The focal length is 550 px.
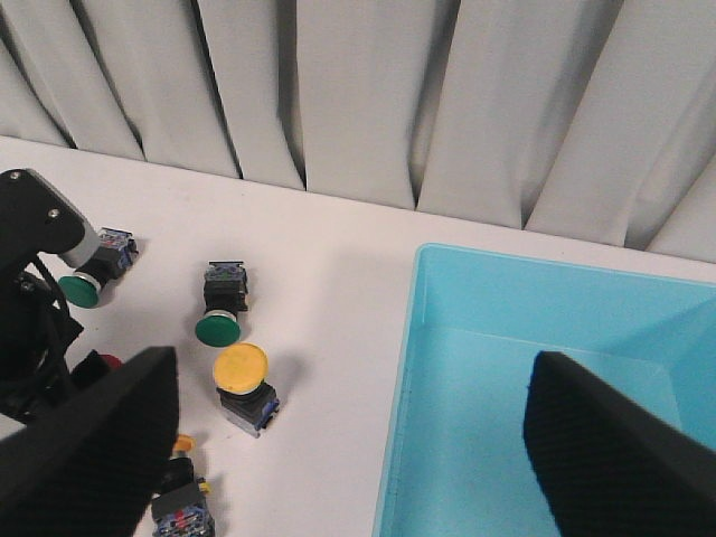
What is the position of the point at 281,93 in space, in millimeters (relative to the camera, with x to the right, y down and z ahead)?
(-70, -156, 531)

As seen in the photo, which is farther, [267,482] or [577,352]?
[577,352]

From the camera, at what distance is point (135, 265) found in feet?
1.810

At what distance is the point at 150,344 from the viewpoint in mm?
491

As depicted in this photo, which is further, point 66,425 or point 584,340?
point 584,340

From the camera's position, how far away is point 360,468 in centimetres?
42.7

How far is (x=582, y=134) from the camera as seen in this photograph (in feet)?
1.562

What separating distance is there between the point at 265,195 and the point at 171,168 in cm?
12.3

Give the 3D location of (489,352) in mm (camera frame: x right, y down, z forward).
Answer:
(119, 86, 488)

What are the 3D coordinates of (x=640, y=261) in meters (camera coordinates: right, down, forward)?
(0.294, 0.006, 0.571)

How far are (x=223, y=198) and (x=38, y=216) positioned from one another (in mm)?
341

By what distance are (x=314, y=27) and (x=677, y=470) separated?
443 millimetres

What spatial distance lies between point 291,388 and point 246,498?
92mm

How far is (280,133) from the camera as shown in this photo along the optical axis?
1.857 ft

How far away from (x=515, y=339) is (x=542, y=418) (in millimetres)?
403

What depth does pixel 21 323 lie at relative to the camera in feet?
0.978

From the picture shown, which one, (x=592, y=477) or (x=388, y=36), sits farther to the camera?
(x=388, y=36)

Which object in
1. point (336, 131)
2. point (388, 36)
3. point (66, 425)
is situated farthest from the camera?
point (336, 131)

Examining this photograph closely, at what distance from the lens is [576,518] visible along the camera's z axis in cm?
9.4

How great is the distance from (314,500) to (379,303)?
0.188m

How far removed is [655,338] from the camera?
1.493ft

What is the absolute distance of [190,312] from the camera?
51.5 cm

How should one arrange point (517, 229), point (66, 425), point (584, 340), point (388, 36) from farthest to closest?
point (517, 229) > point (584, 340) > point (388, 36) > point (66, 425)
